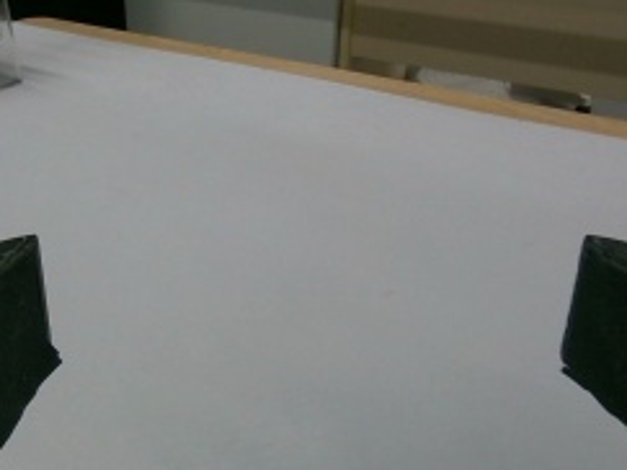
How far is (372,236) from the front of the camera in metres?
0.268

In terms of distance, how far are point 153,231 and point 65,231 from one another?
4.2cm

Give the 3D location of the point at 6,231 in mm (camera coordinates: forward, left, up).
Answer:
(253, 146, 2)

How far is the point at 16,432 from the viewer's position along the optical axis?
0.166 m

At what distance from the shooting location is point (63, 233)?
0.254 meters

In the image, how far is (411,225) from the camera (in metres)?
0.277

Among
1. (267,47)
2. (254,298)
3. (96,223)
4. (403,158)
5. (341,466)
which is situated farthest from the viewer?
(267,47)

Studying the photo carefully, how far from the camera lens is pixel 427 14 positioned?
142.4 centimetres

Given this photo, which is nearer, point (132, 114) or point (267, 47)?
point (132, 114)

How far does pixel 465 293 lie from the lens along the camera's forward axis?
0.237 metres

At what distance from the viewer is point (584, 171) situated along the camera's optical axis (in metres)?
0.333

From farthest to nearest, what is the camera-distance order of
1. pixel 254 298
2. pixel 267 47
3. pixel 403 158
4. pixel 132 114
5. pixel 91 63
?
pixel 267 47
pixel 91 63
pixel 132 114
pixel 403 158
pixel 254 298

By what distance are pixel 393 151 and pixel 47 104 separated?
246 mm

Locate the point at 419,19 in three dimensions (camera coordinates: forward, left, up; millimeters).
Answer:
(1437, -264, 545)

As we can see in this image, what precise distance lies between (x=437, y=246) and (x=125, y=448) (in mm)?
161

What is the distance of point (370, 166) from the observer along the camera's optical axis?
12.86 inches

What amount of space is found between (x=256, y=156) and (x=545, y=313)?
17.9 centimetres

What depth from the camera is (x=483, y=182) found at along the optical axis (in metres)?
0.319

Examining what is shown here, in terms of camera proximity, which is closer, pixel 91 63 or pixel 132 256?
pixel 132 256

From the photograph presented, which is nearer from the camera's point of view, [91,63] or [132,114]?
[132,114]

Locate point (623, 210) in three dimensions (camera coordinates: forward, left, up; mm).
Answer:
(298, -154, 13)

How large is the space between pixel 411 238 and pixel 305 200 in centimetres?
5.8

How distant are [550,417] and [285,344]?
0.293 feet
